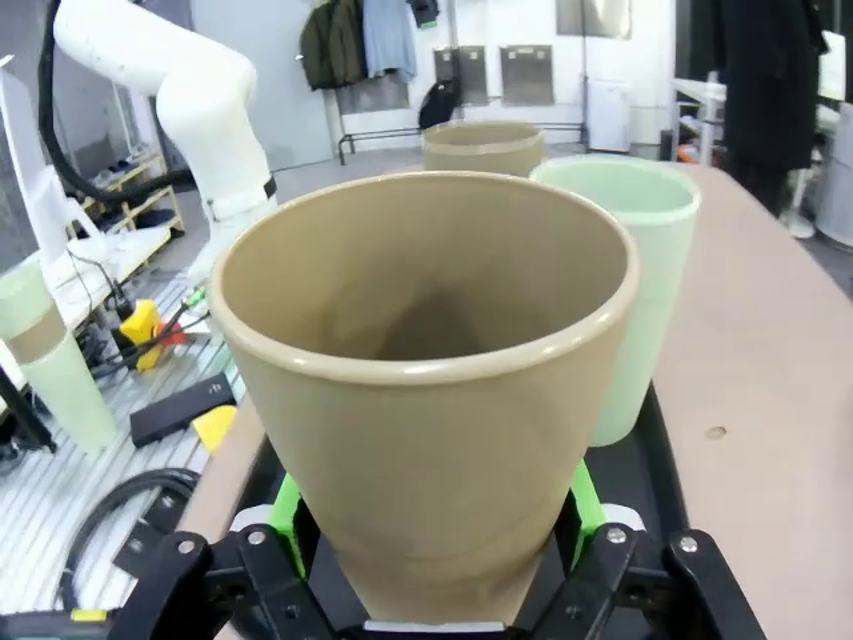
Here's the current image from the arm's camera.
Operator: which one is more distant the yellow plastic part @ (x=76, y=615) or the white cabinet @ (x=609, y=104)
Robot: The white cabinet
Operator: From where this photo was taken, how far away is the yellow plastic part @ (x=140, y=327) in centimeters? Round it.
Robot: ~62 centimeters
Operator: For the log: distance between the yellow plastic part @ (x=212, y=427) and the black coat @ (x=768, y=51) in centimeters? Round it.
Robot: ~211 centimeters
